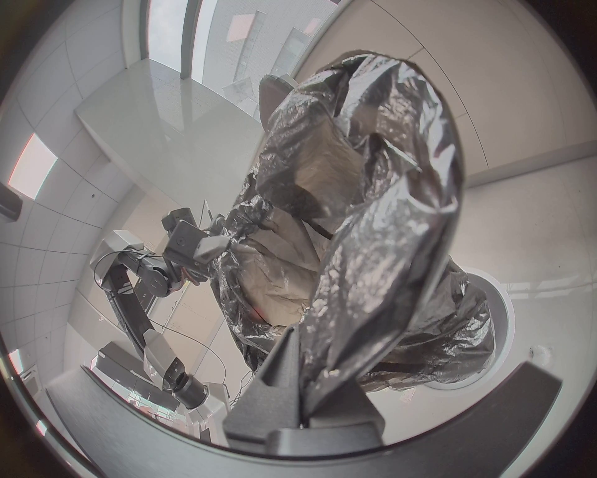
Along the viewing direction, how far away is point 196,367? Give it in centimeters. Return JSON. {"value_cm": 195.6}
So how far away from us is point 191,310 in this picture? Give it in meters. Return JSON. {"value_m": 2.093}
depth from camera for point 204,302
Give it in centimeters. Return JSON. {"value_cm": 220.0}
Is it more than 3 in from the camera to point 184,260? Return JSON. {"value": true}
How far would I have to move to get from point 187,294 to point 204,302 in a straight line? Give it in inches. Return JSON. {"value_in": 10.9}
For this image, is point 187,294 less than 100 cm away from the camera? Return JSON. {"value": false}
